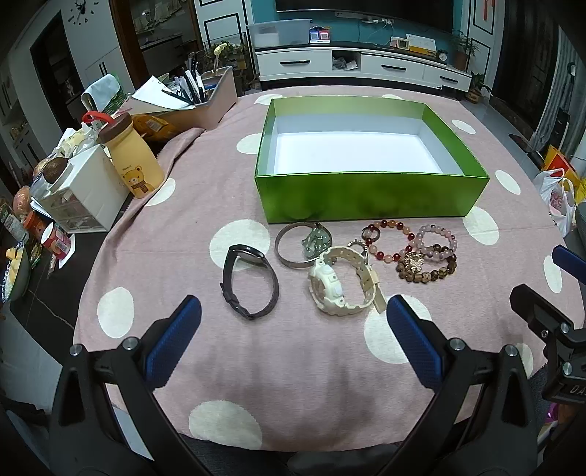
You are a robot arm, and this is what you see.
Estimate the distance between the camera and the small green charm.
9 in.
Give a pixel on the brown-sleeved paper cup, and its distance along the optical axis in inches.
This image doesn't seem to have a brown-sleeved paper cup in it.
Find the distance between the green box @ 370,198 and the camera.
9 in.
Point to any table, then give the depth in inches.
205,205, 11 in
